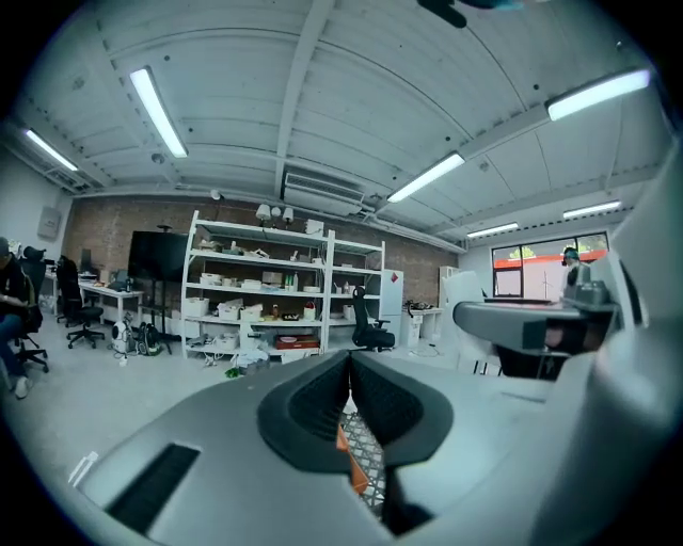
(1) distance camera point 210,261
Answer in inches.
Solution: 85.0 inches.
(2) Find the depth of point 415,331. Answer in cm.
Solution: 300.4 centimetres.
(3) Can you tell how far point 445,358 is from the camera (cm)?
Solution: 225.6 centimetres.
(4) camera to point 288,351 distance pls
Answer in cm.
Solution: 199.4 centimetres.
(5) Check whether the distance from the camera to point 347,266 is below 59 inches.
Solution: No.
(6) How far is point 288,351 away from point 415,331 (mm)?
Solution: 2440 millimetres.
